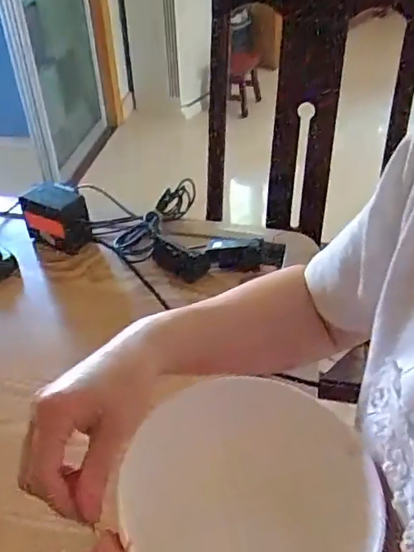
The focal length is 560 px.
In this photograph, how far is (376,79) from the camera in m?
1.141

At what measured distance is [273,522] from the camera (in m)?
0.395

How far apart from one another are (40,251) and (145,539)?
441 millimetres

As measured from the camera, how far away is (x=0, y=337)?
0.633m

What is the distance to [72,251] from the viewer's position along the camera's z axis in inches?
28.39

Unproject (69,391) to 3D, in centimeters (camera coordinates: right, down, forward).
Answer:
(-8.5, 7.1, 34.7)

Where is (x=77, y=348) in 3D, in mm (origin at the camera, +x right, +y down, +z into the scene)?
(-145, 81, 629)

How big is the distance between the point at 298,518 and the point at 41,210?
0.486m

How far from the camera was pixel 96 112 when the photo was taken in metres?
2.636

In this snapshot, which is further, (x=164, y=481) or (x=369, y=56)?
(x=369, y=56)

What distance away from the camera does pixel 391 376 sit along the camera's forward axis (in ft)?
1.203

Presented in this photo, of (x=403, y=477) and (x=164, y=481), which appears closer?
(x=403, y=477)

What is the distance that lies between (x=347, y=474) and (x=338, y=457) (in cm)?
1.3

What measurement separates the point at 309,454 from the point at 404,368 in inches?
4.16

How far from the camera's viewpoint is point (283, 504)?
401 millimetres

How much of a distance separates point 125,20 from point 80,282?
6.524ft

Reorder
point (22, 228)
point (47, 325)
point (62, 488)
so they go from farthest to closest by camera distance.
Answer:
point (22, 228) → point (47, 325) → point (62, 488)

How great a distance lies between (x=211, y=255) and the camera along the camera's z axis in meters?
0.697

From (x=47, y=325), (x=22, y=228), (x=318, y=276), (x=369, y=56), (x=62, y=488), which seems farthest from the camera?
(x=369, y=56)

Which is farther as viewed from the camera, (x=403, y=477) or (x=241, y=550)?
(x=241, y=550)

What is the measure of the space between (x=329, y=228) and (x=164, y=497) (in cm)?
99.5

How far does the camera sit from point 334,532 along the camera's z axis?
391mm

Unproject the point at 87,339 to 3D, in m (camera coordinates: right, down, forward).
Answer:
(-0.136, 0.072, 0.638)
